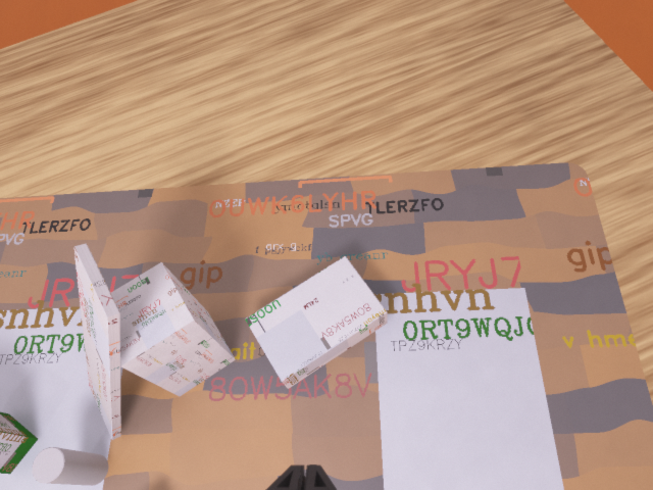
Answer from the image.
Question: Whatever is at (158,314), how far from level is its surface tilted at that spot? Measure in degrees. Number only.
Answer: 0

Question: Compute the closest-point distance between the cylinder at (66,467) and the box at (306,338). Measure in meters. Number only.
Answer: 0.141

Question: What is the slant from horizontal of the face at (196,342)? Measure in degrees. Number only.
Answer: 90

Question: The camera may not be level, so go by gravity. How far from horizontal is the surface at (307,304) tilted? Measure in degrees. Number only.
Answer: 0

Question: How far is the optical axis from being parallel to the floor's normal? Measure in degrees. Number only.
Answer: 27

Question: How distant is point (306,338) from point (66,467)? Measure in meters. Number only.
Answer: 0.177

